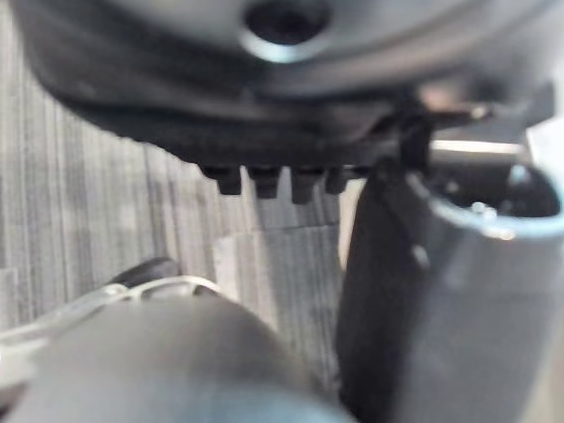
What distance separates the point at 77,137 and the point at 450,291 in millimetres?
700

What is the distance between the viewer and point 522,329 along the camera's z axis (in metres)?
0.044

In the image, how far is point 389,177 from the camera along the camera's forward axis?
5.6 centimetres

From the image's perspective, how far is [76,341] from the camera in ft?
0.245

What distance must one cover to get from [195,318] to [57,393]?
0.104 feet

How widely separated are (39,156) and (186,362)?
0.677m

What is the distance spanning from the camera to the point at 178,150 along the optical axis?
6.5 centimetres

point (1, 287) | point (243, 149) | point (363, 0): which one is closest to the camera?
point (363, 0)

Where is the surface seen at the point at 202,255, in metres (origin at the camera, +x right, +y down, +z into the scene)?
(-0.163, 0.091, 0.609)

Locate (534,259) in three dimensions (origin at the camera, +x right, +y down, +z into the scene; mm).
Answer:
(36, 7, 42)

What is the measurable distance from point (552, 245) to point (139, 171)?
0.652m

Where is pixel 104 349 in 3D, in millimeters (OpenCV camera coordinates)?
(-41, 32, 68)

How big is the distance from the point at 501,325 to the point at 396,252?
0.018 meters

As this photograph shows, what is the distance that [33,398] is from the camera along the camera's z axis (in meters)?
0.060

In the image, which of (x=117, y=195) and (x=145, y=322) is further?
(x=117, y=195)

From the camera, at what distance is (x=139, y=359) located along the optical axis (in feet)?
0.198

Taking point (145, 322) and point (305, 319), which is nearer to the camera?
point (145, 322)

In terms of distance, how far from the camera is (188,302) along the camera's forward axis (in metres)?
0.089

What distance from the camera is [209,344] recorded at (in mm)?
69

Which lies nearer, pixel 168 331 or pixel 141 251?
pixel 168 331

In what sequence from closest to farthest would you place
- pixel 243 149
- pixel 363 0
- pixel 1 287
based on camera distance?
pixel 363 0 → pixel 243 149 → pixel 1 287

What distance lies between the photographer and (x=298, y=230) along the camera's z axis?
66.7 cm

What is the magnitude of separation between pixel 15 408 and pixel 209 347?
0.136 ft
